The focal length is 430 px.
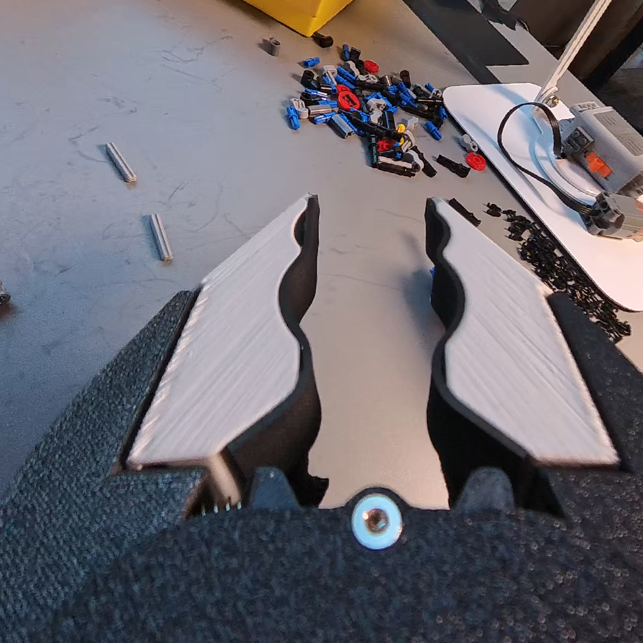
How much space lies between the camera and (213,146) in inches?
8.95

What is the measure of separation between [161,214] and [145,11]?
16.5cm

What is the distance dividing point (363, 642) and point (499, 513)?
0.067ft

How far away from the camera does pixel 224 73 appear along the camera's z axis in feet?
0.838

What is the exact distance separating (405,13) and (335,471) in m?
0.414

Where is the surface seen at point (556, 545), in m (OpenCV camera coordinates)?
(0.028, 0.025, 0.052)

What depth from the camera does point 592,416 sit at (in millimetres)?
67

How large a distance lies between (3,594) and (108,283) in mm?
139

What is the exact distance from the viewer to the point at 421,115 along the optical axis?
293 mm

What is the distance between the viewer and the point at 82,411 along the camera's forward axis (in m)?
0.079

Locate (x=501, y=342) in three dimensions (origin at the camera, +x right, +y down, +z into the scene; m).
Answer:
(0.035, 0.003, 0.080)

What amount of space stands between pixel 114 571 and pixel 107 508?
0.011 m

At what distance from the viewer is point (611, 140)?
10.96 inches

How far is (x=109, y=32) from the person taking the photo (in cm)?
24.4

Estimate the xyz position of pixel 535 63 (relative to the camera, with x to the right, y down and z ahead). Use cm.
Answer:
(24.0, -28.8, 40.8)

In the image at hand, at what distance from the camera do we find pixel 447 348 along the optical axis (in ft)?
0.263

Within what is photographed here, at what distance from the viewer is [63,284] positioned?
0.178m
